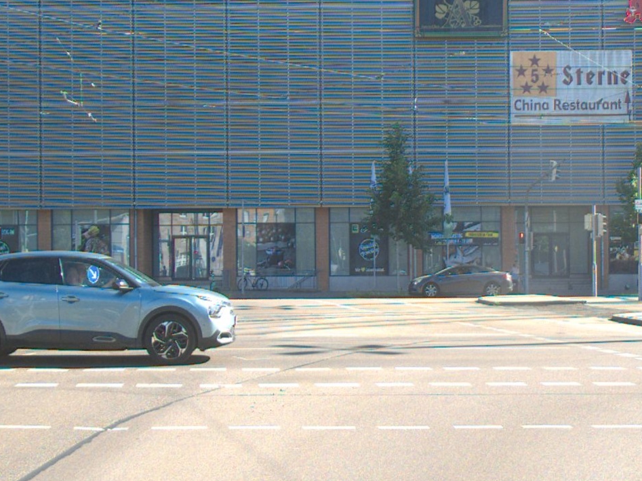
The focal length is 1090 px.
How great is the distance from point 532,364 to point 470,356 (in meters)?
1.32

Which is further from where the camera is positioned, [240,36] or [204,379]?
[240,36]

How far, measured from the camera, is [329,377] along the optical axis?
13741 millimetres

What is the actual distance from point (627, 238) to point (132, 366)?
42.7 m

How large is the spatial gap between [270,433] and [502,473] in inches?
96.5

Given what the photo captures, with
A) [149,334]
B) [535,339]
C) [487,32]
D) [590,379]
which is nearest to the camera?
[590,379]

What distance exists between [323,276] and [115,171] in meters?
13.3

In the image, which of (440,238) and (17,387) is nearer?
(17,387)

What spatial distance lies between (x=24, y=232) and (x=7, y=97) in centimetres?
741

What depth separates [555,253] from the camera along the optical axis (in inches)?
2536

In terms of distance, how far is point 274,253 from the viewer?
63502 millimetres

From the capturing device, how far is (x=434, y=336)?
20.6 meters

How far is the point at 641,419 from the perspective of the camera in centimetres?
1065

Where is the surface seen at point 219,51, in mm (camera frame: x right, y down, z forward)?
(-5794, -10344, 63309)

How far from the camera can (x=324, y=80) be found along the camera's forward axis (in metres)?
62.9

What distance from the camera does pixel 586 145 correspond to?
203 ft

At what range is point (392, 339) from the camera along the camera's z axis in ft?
66.7

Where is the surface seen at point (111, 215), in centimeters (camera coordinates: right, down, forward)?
(-1209, -136, 6422)

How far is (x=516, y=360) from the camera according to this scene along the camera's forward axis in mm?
15887

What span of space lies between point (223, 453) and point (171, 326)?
271 inches

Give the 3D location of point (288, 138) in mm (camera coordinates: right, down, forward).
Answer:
(-1836, -5571, 62980)

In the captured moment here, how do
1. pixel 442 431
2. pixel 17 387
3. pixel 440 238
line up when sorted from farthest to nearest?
pixel 440 238
pixel 17 387
pixel 442 431

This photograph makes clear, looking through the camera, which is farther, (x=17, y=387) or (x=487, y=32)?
(x=487, y=32)
